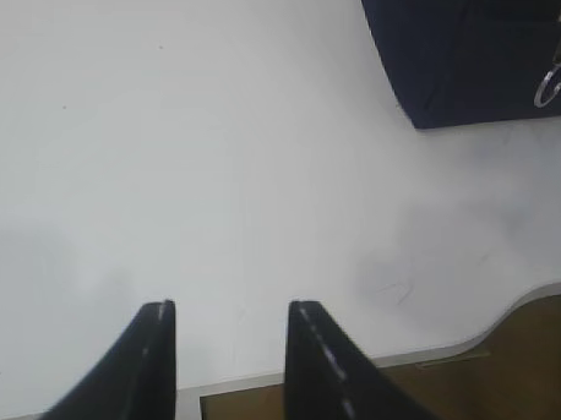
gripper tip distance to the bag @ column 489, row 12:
26.9 cm.
